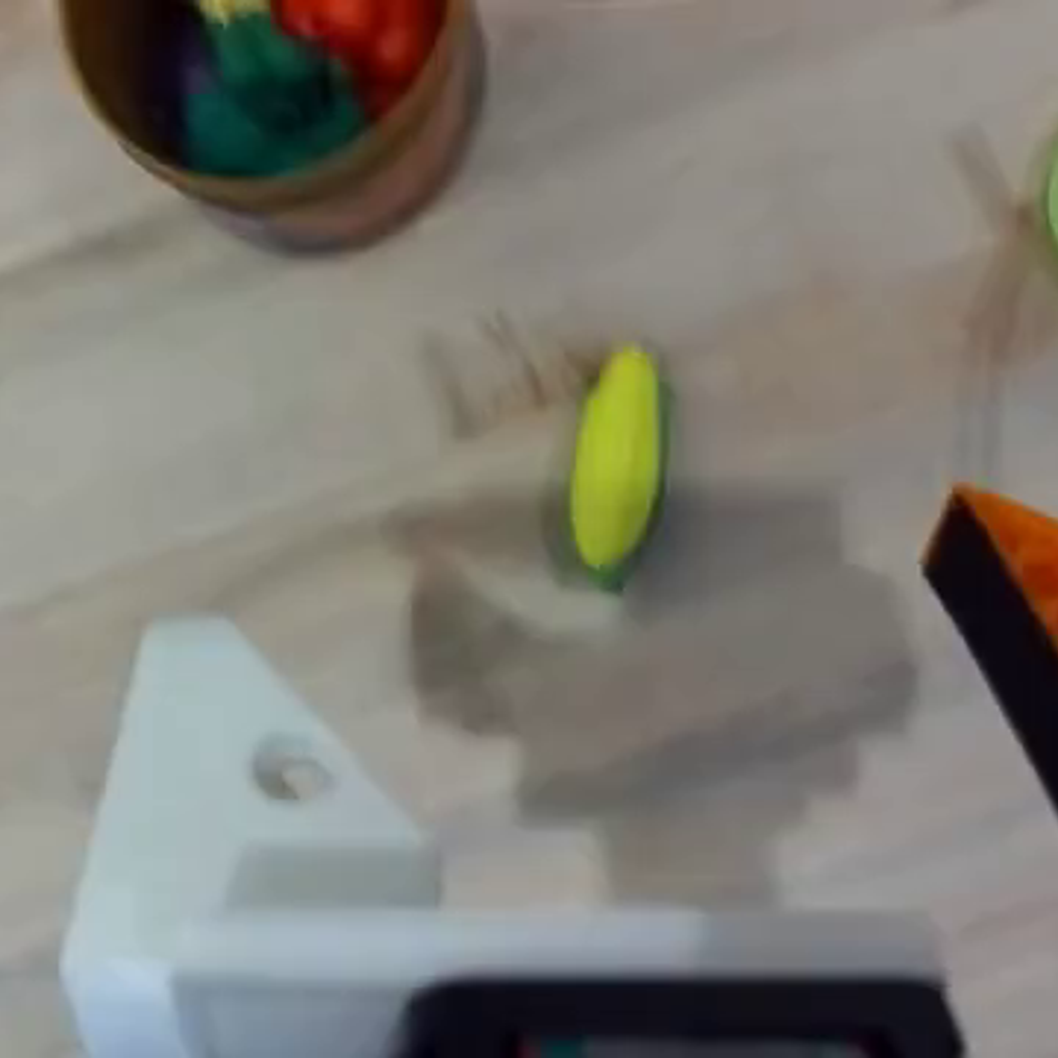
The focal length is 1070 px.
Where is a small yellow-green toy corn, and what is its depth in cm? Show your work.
Pixel: (615, 501)
Opposite edges: (600, 585), (640, 347)
Size in pixels = √((640 − 600)² + (585 − 347)²) = 241 px
Physical size ≈ 9.5 cm
Distance from the camera = focal length × physical size / size in pixels = 1070 × 9.5 / 241 = 42.2 cm
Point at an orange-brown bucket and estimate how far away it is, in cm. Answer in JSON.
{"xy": [327, 207], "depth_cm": 42.6}
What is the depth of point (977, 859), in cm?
40.5
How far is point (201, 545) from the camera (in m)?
0.462
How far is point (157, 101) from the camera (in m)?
0.434
